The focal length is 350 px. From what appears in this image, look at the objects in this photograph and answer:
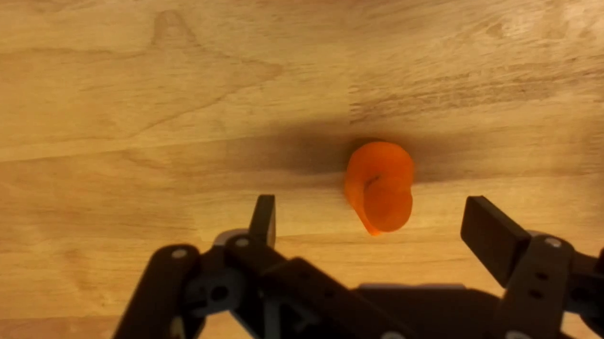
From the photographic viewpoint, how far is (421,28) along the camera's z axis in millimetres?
165

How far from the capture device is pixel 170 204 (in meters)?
0.229

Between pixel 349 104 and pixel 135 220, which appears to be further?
pixel 135 220

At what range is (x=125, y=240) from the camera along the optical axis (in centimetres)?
24.7

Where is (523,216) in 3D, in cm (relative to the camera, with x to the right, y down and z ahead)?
(13.7, 2.9, 21.7)

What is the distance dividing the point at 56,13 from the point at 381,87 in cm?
16.5

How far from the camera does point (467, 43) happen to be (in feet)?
0.549

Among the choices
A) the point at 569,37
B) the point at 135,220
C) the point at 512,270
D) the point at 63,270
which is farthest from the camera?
the point at 63,270

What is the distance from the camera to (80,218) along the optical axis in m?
0.239

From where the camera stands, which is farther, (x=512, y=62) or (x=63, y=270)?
(x=63, y=270)

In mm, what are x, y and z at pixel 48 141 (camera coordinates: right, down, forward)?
(-151, -17, 210)

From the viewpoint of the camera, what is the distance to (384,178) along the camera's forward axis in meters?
0.169

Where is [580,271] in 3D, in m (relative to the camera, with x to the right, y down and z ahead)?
(0.087, 0.032, 0.110)

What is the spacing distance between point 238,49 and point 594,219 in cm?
23.3

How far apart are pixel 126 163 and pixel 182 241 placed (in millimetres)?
67

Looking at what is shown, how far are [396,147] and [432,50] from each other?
0.167 ft

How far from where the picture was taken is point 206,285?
10.9 centimetres

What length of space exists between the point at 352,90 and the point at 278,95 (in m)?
0.039

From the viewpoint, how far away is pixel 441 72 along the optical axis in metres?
0.175

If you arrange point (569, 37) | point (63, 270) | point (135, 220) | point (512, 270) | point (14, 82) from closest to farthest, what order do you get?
point (512, 270) < point (569, 37) < point (14, 82) < point (135, 220) < point (63, 270)

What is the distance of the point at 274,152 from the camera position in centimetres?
20.4

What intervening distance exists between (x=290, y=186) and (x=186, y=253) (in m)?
0.114

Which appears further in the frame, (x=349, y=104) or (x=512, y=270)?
(x=349, y=104)
